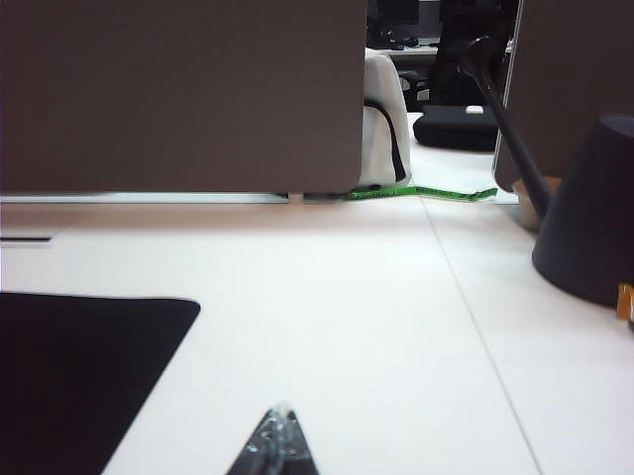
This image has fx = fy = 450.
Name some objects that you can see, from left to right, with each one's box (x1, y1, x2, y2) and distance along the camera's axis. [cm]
1. black mouse pad: [0, 293, 200, 474], 37.6 cm
2. brown desk divider panel: [0, 0, 365, 194], 64.1 cm
3. green measuring tape: [343, 186, 497, 202], 74.5 cm
4. white bag: [358, 48, 411, 188], 74.8 cm
5. black office chair: [398, 70, 429, 112], 357.4 cm
6. black case: [413, 106, 498, 151], 100.9 cm
7. black cone-shaped object: [459, 37, 634, 306], 46.4 cm
8. beige cup: [512, 176, 562, 231], 63.0 cm

